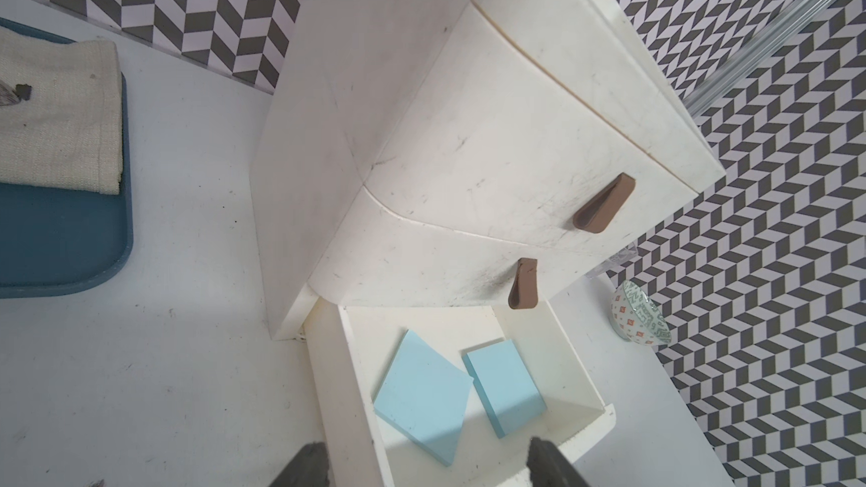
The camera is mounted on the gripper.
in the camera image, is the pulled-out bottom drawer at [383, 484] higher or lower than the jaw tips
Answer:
The pulled-out bottom drawer at [383, 484] is lower in the camera image.
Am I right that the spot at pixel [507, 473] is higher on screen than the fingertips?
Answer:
No.
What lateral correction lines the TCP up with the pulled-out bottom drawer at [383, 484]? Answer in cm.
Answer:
Roughly 1.7 centimetres to the left for the pulled-out bottom drawer at [383, 484].
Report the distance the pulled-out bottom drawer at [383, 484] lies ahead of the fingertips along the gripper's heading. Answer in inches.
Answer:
Approximately 1.7 inches.
